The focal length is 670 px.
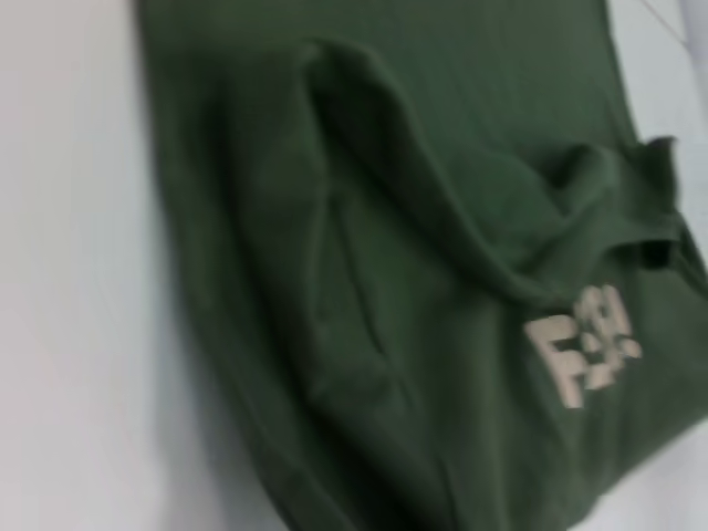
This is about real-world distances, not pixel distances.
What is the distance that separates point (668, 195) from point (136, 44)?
504 millimetres

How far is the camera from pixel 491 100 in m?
0.41

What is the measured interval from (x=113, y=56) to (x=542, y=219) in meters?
0.27

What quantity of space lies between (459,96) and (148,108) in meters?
0.20

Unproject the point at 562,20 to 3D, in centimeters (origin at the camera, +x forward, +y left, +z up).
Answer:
(51.6, -16.4, 18.9)

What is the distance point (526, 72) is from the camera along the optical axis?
1.472 feet

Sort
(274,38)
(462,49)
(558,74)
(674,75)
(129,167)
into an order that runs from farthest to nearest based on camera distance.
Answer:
(674,75) > (558,74) > (462,49) > (274,38) > (129,167)

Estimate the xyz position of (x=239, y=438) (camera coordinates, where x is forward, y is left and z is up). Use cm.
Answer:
(22.7, 3.6, -5.7)

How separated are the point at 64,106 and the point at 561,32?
41.4 centimetres

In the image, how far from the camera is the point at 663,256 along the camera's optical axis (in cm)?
56.2

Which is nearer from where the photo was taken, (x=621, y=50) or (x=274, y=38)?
(x=274, y=38)

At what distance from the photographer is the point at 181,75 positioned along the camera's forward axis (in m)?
0.23

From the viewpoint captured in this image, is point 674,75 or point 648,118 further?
point 674,75

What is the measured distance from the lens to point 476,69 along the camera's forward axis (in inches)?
15.66

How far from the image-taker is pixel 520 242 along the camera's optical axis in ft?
1.27

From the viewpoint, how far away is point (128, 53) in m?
0.22

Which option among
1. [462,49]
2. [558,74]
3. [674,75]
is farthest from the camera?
[674,75]

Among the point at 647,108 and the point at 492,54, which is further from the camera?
the point at 647,108

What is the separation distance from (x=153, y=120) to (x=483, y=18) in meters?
0.26

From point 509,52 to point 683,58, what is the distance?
537 millimetres

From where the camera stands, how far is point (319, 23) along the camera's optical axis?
0.29 metres

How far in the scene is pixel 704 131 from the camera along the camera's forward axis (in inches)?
33.41

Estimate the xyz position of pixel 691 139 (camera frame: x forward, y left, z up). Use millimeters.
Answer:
(788, -400, 150)
